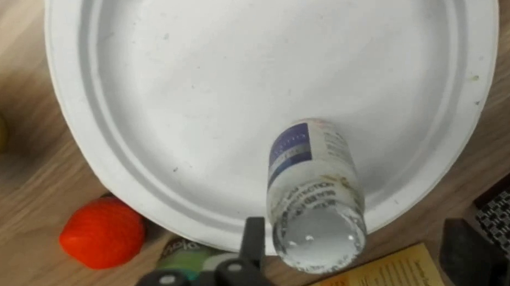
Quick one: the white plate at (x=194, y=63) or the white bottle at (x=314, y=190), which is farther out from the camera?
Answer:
The white plate.
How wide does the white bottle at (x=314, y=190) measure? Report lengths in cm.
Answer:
4.2 cm.
